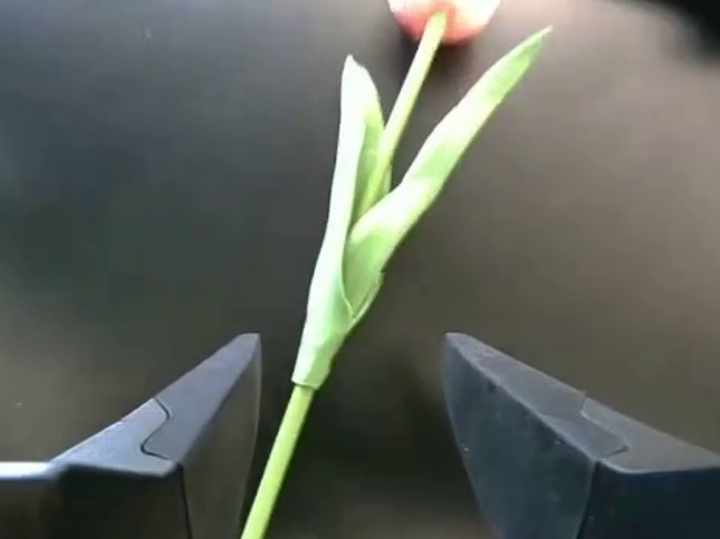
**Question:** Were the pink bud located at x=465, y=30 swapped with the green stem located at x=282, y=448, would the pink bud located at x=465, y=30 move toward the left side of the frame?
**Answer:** yes

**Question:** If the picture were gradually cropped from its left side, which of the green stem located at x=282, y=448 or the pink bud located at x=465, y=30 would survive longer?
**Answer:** the pink bud

